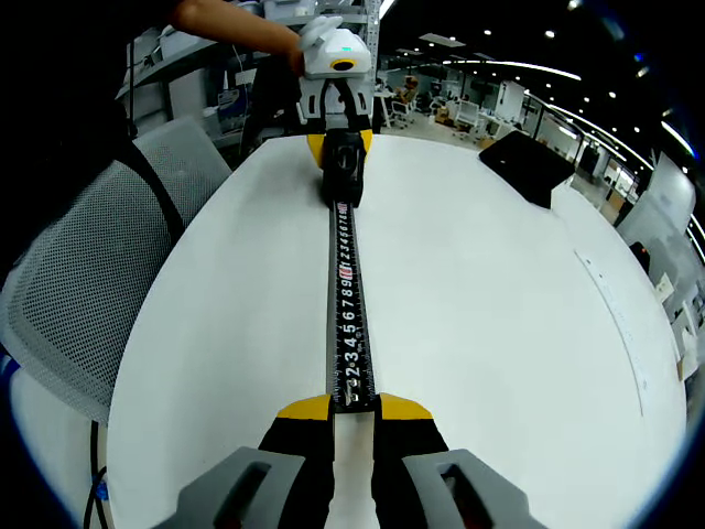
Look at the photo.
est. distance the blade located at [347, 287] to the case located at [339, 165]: 0.143m
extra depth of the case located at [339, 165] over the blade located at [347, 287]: 0.056m
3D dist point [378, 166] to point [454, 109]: 4.910m
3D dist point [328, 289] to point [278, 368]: 0.074m
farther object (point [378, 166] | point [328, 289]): Point [378, 166]
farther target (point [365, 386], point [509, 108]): Point [509, 108]
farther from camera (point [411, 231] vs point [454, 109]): Point [454, 109]
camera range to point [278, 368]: 0.141m
